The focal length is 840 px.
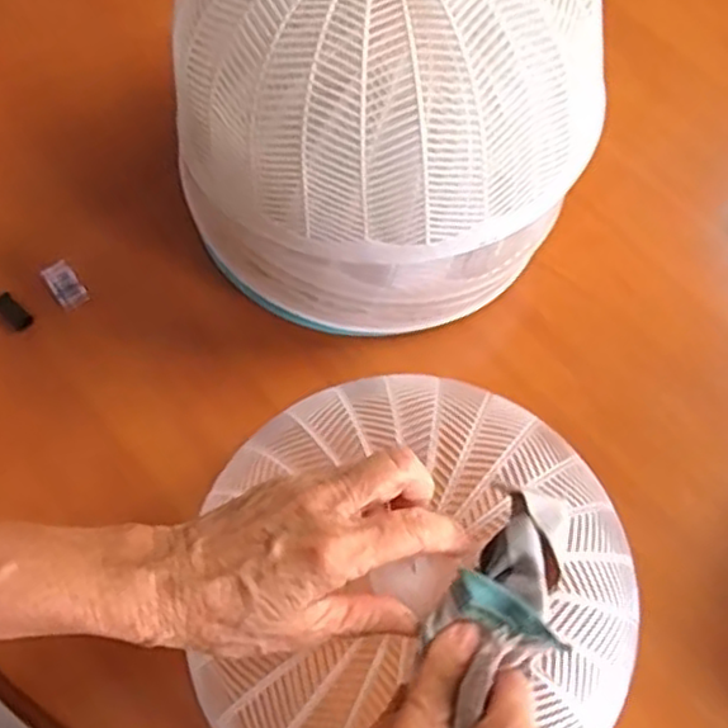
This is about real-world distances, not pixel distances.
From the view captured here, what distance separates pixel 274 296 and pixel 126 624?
0.251 metres

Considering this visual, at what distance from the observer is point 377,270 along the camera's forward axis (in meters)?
0.461

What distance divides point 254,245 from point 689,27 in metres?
0.444

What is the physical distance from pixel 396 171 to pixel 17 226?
0.968ft

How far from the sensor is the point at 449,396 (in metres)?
0.438

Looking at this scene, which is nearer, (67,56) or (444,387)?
(444,387)

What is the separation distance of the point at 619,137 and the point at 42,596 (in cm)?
51.0

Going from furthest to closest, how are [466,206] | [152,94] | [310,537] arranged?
[152,94] → [466,206] → [310,537]

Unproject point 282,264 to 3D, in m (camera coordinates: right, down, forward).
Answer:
(-0.048, -0.057, 0.486)

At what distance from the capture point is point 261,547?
0.332 metres

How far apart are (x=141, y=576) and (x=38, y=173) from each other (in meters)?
0.373

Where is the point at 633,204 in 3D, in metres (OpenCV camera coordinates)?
(0.192, -0.113, 0.607)

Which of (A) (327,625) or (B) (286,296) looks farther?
(B) (286,296)

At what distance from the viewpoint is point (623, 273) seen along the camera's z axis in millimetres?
588

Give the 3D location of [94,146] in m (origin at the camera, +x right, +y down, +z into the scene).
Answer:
(-0.191, -0.154, 0.591)

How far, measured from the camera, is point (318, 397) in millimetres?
457

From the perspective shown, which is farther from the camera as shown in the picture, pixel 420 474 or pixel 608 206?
pixel 608 206

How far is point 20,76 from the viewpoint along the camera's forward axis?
0.625 metres

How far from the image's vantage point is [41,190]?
58.5 centimetres

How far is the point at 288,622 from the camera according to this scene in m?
0.334

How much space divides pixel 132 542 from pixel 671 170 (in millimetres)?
480

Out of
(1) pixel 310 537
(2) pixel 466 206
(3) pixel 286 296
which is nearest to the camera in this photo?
(1) pixel 310 537

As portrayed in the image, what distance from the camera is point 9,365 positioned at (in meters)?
0.541
